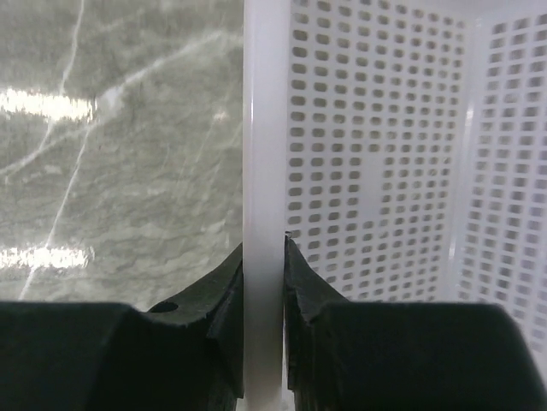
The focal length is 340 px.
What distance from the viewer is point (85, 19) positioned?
19.2cm

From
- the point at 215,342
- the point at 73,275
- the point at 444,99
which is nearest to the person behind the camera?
the point at 215,342

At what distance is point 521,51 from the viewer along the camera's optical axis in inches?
8.82

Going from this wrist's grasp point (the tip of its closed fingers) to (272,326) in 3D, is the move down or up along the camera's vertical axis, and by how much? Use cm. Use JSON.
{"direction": "down", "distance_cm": 2.2}

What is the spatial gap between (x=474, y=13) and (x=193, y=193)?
0.778 ft

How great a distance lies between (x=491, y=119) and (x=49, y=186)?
0.987 ft

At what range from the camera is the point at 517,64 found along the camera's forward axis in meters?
0.226

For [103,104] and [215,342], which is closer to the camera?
[215,342]

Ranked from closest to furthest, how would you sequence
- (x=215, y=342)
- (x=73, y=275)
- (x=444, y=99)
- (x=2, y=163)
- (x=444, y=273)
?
1. (x=215, y=342)
2. (x=2, y=163)
3. (x=73, y=275)
4. (x=444, y=99)
5. (x=444, y=273)

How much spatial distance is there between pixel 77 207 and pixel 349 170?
17.6cm

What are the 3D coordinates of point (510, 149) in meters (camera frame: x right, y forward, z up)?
(0.161, 0.232, 0.038)

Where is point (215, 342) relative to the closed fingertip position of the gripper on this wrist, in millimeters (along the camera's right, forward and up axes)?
(-7, -87, -7)

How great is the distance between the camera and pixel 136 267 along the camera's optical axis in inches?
8.93

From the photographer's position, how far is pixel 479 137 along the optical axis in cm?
25.0

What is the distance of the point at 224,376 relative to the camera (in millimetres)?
72

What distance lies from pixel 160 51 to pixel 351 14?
121 mm

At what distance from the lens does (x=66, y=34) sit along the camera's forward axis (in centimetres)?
19.1

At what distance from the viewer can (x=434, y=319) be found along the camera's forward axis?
0.033 meters

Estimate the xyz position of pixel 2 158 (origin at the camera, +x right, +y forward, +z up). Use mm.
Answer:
(-161, 193, 26)

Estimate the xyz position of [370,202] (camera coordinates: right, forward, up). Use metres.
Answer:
(0.064, 0.237, 0.001)

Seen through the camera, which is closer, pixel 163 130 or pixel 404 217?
pixel 163 130

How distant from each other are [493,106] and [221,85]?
0.636 feet

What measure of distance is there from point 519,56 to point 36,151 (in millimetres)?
316

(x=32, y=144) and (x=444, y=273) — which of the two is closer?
(x=32, y=144)

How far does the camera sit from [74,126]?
0.658 ft

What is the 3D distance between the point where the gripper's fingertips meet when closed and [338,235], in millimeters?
95

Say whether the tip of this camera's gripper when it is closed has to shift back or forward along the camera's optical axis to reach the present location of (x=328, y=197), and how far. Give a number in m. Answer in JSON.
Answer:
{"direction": "forward", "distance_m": 0.075}
